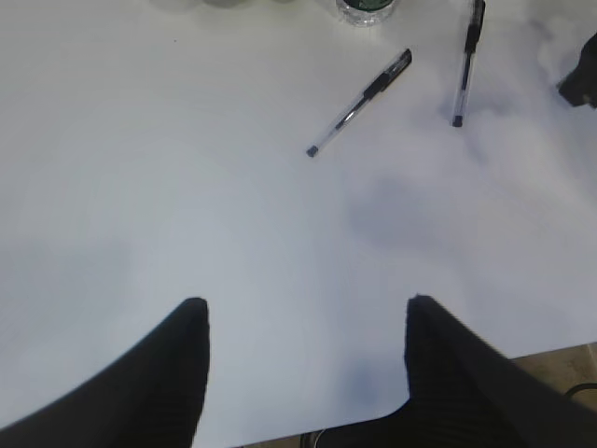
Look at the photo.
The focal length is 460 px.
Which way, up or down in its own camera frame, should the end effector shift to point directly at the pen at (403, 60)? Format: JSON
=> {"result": "up"}
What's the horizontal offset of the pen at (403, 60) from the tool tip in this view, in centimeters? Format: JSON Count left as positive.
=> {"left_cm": -9.9}
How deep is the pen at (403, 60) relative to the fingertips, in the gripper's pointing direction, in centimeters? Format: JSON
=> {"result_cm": 38.0}
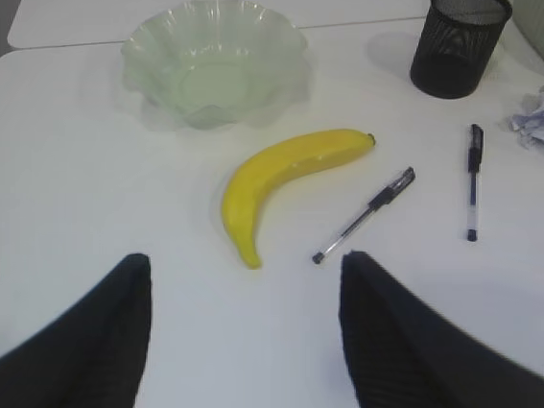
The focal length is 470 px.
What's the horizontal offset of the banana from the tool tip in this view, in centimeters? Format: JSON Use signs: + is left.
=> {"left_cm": -6.5}
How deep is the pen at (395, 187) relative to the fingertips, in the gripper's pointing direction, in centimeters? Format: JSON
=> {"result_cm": 33.4}
